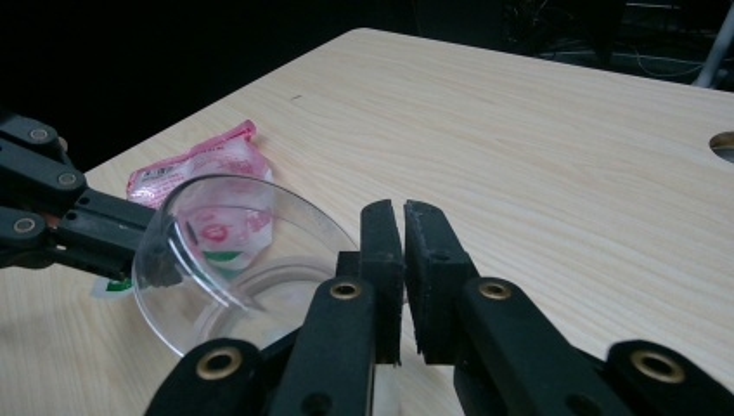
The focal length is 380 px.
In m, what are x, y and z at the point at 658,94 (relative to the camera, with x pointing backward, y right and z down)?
(-0.367, 0.287, -0.111)

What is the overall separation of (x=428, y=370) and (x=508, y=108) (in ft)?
0.949

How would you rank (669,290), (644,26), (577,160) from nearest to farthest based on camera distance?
(669,290), (577,160), (644,26)

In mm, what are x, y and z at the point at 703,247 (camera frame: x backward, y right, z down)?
(-243, 220, 26)

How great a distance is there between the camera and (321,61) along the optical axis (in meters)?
0.572

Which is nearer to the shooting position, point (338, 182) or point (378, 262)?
point (378, 262)

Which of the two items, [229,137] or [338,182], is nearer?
[338,182]

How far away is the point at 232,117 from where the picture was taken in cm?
49.5

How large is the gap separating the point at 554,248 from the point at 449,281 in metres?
0.221

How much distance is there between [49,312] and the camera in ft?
1.010

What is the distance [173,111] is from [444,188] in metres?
0.780

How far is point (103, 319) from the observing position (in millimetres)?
292

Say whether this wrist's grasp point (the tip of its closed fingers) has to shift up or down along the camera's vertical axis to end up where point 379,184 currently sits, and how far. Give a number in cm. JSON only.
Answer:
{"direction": "up", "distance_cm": 2.7}

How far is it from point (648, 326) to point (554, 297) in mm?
50

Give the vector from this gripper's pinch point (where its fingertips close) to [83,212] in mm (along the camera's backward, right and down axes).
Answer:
(-8, -100, -5)

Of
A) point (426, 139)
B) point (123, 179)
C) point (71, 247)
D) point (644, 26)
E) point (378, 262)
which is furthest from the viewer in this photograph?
point (644, 26)

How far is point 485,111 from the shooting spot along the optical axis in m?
0.398

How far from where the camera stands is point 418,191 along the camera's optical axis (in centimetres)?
33.0

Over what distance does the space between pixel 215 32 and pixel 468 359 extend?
1.018 metres

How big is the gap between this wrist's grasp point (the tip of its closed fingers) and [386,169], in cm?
25.2

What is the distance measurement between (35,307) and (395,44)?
530 millimetres

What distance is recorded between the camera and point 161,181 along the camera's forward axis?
344 millimetres

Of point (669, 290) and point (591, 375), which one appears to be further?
point (669, 290)

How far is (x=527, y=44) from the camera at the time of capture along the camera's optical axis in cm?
163.6

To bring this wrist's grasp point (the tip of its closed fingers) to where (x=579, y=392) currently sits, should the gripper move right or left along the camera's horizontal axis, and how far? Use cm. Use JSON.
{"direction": "right", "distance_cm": 1.8}

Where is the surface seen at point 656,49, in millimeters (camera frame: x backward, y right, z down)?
(-1525, 1187, -646)

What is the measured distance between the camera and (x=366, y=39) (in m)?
0.608
